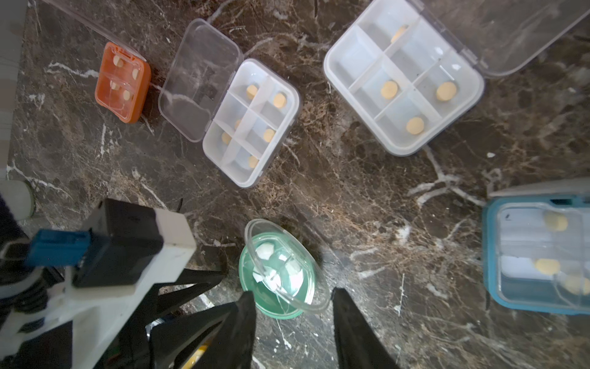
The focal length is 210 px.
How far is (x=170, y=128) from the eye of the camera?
234mm

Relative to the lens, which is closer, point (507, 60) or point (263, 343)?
point (507, 60)

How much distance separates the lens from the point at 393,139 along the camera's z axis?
0.487ft

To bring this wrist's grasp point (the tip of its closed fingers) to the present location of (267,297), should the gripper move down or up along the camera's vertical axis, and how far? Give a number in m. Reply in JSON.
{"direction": "down", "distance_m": 0.049}

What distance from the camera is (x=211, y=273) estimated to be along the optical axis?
20.8cm

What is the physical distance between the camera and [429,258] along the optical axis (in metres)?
0.160

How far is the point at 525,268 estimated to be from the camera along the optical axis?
0.453 feet

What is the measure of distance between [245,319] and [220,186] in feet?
0.520

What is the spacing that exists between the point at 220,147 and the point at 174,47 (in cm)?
11.9

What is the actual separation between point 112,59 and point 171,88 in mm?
80

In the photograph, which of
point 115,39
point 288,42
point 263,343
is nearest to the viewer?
point 288,42

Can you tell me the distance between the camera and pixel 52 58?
29.6 centimetres

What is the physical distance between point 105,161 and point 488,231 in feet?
1.336

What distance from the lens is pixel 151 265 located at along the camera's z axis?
0.109 meters

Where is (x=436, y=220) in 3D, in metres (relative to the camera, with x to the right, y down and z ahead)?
(0.107, 0.026, 0.156)

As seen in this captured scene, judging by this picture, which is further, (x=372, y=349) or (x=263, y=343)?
(x=263, y=343)

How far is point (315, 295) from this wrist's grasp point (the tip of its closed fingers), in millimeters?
102

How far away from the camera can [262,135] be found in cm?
19.2

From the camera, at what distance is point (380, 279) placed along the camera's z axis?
6.78 inches

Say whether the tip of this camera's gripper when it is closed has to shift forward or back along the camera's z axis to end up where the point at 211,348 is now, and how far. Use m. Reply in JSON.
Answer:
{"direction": "back", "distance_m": 0.032}

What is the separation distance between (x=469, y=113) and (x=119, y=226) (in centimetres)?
22.1

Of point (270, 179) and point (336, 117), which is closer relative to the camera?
point (336, 117)

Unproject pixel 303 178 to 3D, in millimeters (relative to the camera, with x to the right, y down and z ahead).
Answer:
(9, -4, 187)

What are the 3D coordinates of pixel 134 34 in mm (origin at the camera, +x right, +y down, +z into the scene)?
(-186, -161, 240)

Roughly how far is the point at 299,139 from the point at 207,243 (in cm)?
14.9

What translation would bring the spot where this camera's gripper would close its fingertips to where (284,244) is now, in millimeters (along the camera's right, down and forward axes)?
(-9, 2, 96)

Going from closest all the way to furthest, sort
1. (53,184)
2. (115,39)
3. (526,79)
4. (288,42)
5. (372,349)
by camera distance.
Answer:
1. (372,349)
2. (526,79)
3. (288,42)
4. (115,39)
5. (53,184)
